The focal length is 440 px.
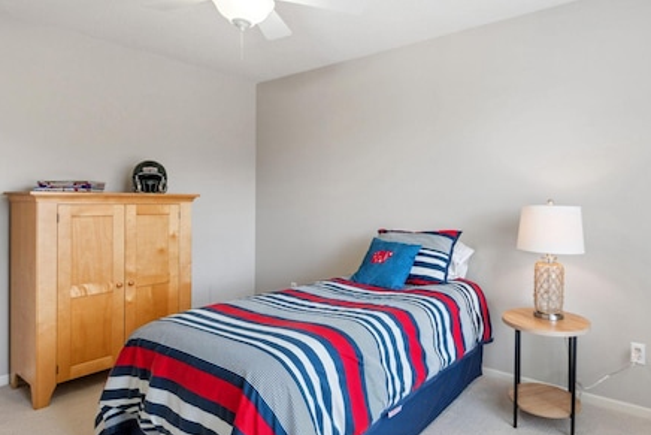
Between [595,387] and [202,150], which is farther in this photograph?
[202,150]

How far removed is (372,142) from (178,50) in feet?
5.98

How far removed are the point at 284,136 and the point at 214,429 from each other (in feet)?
10.7

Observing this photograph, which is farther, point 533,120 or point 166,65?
point 166,65

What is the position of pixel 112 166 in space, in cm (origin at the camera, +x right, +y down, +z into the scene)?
(-170, -42, 374)

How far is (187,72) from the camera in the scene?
13.8 ft

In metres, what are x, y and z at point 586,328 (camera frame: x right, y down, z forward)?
(1.40, 0.59, 2.26)

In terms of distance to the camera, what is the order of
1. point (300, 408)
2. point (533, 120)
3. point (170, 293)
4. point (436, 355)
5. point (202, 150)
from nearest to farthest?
point (300, 408) < point (436, 355) < point (533, 120) < point (170, 293) < point (202, 150)

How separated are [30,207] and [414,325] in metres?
2.45

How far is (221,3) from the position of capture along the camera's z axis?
1.98m

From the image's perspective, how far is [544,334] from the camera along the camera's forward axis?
2217mm

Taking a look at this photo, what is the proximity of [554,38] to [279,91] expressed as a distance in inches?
106

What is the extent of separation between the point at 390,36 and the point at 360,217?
4.95 ft

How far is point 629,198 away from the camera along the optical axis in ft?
8.07

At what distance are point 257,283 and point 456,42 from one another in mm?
3076

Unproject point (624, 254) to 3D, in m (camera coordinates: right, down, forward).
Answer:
(1.79, 0.22, 2.49)

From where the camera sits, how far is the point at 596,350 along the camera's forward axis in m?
2.61

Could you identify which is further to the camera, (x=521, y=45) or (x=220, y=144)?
(x=220, y=144)

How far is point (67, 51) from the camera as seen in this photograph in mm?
3444

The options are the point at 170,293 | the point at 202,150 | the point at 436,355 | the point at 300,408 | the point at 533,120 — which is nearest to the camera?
the point at 300,408

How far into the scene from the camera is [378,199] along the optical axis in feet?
12.3

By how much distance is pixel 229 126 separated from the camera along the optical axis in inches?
180

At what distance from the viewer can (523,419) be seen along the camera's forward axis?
2.51 meters
